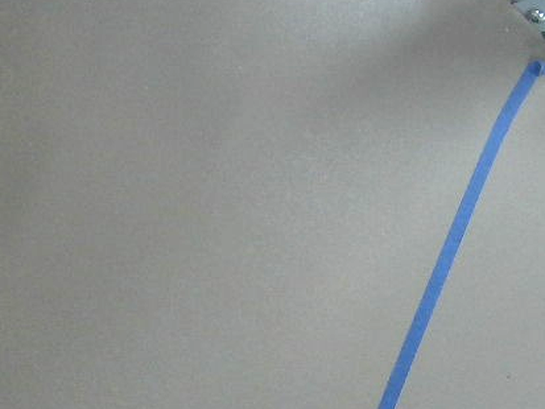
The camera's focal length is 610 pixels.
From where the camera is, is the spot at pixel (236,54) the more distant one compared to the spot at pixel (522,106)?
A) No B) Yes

A

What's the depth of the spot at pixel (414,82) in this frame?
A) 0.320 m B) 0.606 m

A

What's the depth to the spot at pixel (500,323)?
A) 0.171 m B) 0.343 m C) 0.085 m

B

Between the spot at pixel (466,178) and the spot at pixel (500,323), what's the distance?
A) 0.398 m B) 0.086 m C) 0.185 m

B

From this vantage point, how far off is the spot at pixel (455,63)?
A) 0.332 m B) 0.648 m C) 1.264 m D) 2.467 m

A

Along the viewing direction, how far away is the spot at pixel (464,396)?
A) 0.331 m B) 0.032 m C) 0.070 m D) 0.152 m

A

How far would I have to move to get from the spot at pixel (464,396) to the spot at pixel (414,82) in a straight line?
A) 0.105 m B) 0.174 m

B

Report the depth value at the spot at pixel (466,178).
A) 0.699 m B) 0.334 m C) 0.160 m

B

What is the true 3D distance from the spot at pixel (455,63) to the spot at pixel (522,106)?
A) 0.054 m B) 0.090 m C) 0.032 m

A

